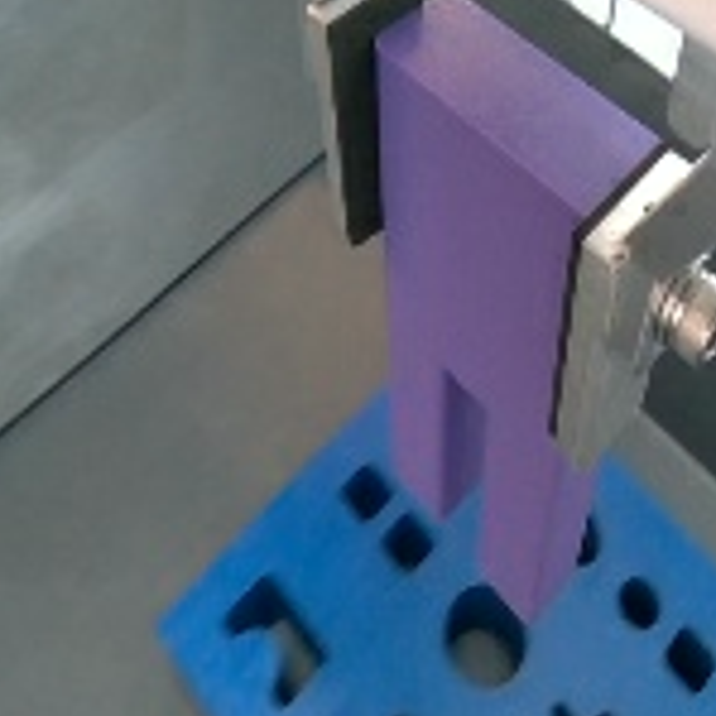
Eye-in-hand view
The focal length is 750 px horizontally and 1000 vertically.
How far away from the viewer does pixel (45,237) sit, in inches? Approx. 20.3 in.
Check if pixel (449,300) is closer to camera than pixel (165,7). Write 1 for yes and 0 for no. 1
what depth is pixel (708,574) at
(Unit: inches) Approx. 14.8 in.
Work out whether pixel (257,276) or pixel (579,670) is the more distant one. Pixel (257,276).
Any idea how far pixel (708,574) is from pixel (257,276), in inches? Approx. 13.3 in.
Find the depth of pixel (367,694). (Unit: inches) Approx. 14.2 in.
